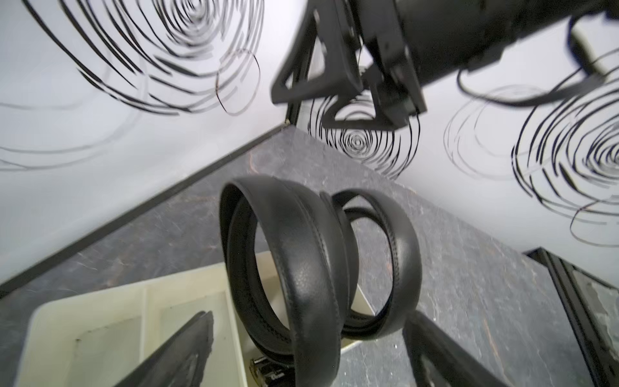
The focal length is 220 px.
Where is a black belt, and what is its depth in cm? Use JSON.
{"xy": [304, 219], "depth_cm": 13.5}
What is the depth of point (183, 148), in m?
0.388
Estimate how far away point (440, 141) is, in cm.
52.0
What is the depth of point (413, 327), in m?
0.086
